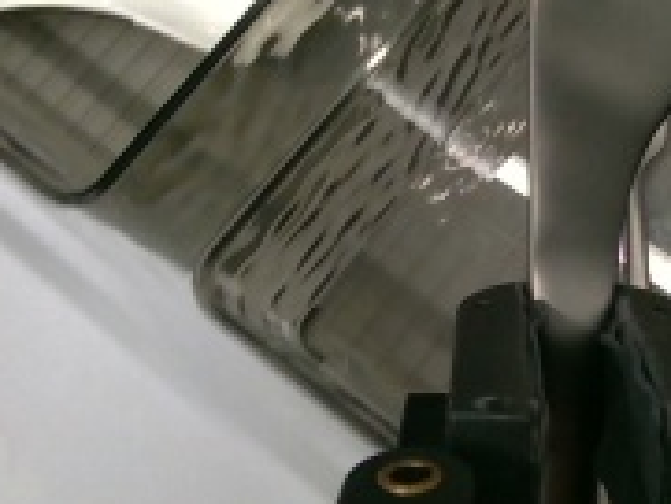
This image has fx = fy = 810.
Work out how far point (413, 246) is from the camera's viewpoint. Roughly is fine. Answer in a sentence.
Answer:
It's roughly 10 inches from the lens.
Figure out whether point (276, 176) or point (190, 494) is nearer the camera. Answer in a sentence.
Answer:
Point (276, 176) is closer to the camera.
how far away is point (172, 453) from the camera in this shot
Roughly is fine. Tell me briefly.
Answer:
10 inches, roughly.
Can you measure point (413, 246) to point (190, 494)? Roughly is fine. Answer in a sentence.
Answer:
It comes to 4 inches.
